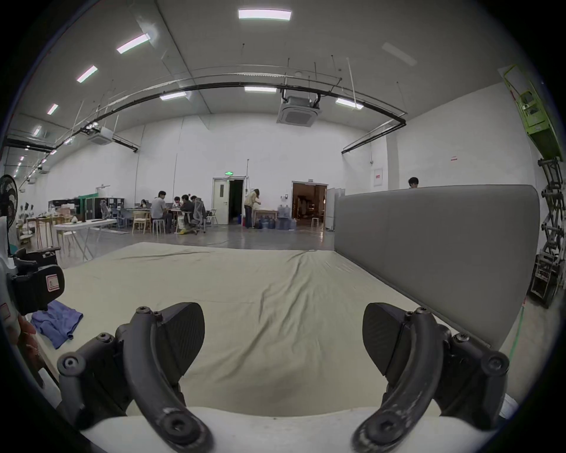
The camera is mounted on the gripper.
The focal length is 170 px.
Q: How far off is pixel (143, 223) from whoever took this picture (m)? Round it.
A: 4.3 m
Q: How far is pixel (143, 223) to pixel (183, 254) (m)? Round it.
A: 5.0 m
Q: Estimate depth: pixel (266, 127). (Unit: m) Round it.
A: 6.9 m
